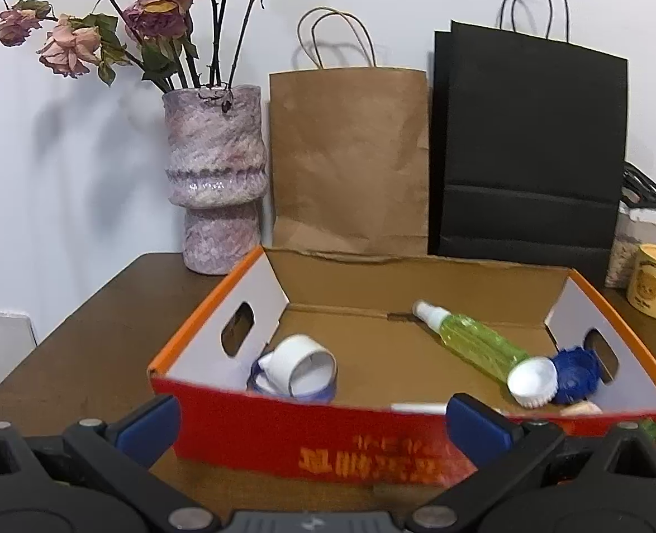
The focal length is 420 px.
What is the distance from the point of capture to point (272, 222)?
0.602 meters

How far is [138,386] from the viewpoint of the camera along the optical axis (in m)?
0.312

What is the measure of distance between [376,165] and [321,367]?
0.973 feet

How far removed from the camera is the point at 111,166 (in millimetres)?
602

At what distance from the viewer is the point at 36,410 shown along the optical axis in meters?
0.268

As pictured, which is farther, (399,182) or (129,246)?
(129,246)

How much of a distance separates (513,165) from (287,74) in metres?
0.307

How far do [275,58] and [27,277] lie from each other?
0.640 m

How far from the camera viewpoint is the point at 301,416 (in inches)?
8.09

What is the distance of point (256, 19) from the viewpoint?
0.512 m

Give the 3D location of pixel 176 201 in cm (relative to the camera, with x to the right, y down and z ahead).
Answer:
(-18.7, -8.3, 49.1)

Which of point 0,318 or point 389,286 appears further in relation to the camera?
point 0,318

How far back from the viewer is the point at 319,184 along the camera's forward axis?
532mm

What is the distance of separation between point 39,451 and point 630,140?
76.4 cm

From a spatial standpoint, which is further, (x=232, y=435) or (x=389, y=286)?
(x=389, y=286)

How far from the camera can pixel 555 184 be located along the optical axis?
18.06 inches

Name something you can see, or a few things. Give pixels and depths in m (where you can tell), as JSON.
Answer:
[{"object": "brown paper bag", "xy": [351, 162], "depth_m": 0.515}, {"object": "blue ridged lid", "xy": [574, 374], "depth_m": 0.287}, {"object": "purple ring", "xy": [321, 394]}, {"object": "black bag", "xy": [529, 151], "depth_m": 0.450}, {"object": "green spray bottle", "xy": [479, 346], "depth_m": 0.336}]

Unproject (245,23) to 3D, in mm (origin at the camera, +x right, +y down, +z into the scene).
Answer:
(-107, -330, 488)
